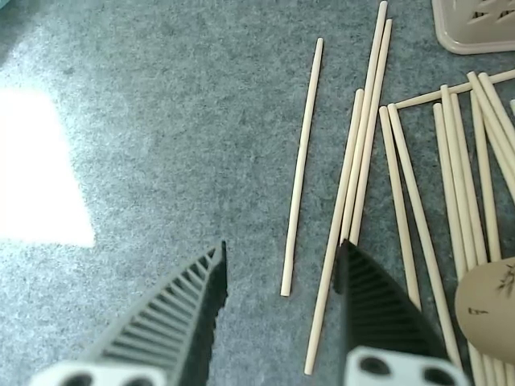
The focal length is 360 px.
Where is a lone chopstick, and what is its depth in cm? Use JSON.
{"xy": [300, 169], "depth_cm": 25.5}
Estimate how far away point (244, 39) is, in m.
0.294
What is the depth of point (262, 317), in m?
0.234
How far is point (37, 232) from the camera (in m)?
0.278
